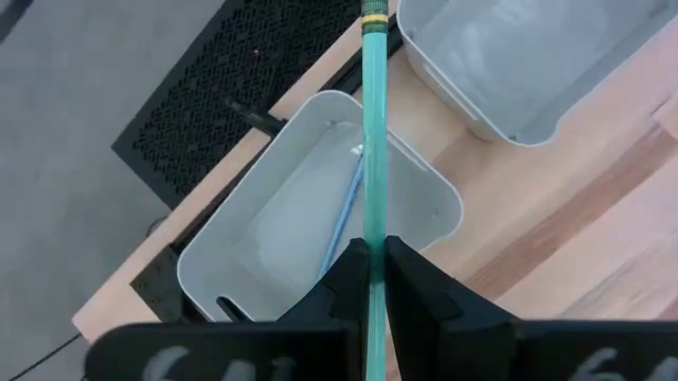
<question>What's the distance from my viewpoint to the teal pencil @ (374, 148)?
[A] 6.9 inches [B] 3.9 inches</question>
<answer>[B]</answer>
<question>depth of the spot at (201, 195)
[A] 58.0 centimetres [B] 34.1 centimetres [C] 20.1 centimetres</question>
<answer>[B]</answer>
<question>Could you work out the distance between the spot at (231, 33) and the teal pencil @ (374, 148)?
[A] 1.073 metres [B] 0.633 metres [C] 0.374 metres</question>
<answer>[B]</answer>
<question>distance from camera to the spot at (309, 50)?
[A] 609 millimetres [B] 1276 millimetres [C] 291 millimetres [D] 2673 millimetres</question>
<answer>[A]</answer>
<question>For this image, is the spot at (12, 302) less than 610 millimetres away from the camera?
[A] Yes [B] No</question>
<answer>[B]</answer>
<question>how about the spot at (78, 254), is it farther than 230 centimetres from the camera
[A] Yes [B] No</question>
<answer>[B]</answer>
